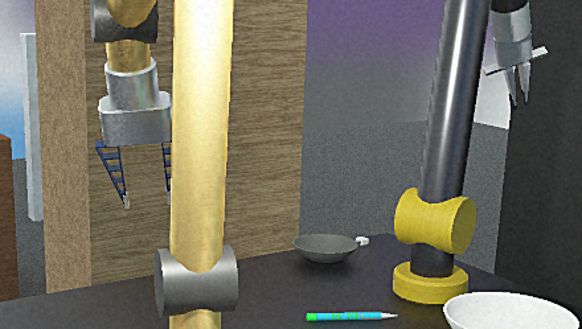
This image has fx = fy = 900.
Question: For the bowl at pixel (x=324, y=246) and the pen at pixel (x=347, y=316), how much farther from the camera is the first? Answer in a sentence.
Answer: From the viewpoint, the bowl at pixel (x=324, y=246) is farther than the pen at pixel (x=347, y=316) by approximately 0.31 m.

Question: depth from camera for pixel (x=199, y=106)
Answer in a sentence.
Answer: The camera depth at pixel (x=199, y=106) is 0.91 m.

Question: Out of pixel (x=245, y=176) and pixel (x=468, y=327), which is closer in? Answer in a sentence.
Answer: Comparing pixel (x=245, y=176) and pixel (x=468, y=327), the smaller distance from the camera belongs to pixel (x=468, y=327).

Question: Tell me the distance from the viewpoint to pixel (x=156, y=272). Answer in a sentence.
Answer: The camera depth at pixel (x=156, y=272) is 1.00 m.

